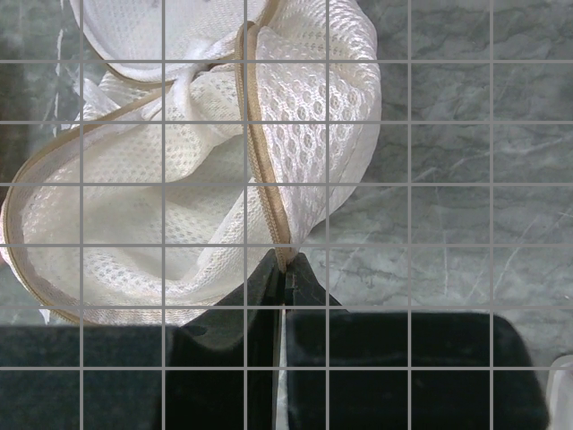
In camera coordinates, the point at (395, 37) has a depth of 20.1 centimetres.
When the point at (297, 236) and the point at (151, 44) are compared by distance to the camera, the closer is the point at (297, 236).
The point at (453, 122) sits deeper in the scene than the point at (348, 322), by 16.2 centimetres.
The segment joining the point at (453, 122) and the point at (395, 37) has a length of 5.4 centimetres.
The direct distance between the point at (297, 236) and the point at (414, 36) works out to 13.8 centimetres.
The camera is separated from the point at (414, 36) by 19.8 centimetres.
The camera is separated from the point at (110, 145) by 19.6 centimetres.
